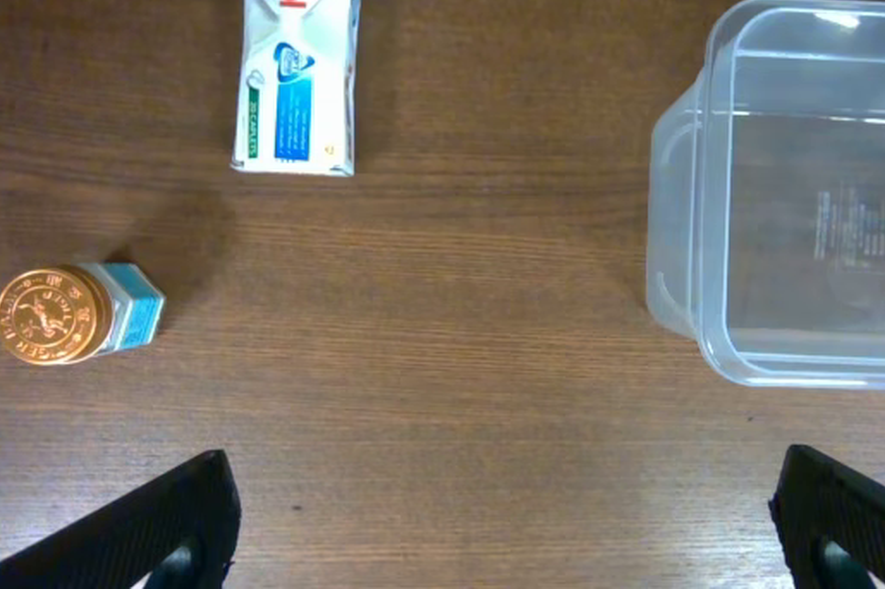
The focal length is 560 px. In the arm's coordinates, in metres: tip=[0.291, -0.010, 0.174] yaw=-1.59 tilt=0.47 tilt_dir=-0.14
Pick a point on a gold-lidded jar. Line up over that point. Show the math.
Gold-lidded jar: at (54, 311)
Where the gripper would land: (487, 351)
Gap right in the image ≈ -0.168 m
Gap up in the image ≈ 0.021 m
Image right, in the arm's axes = (cos(yaw), sin(yaw)) = (cos(-1.59), sin(-1.59)) = (-0.019, -1.000)
Image up, in the arm's axes = (-sin(yaw), cos(yaw)) = (1.000, -0.019)
Move = gap right × image right + gap up × image up = -0.168 × (-0.019, -1.000) + 0.021 × (1.000, -0.019) = (0.024, 0.168) m
Goal = tip + move = (0.291, -0.010) + (0.024, 0.168) = (0.315, 0.158) m
Distance to move = √(0.024² + 0.168²) = 0.170 m
Already lined up (within 0.02 m)? 0.170 ≥ 0.02, so no
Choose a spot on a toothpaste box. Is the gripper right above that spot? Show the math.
Toothpaste box: at (294, 122)
Where the gripper would land: (487, 351)
Gap right in the image ≈ -0.085 m
Gap up in the image ≈ 0.102 m
Image right, in the arm's axes = (cos(yaw), sin(yaw)) = (cos(-1.59), sin(-1.59)) = (-0.019, -1.000)
Image up, in the arm's axes = (-sin(yaw), cos(yaw)) = (1.000, -0.019)
Move = gap right × image right + gap up × image up = -0.085 × (-0.019, -1.000) + 0.102 × (1.000, -0.019) = (0.104, 0.083) m
Goal = tip + move = (0.291, -0.010) + (0.104, 0.083) = (0.395, 0.073) m
Distance to move = √(0.104² + 0.083²) = 0.133 m
Lined up (within 0.02 m)? 0.133 ≥ 0.02, so no
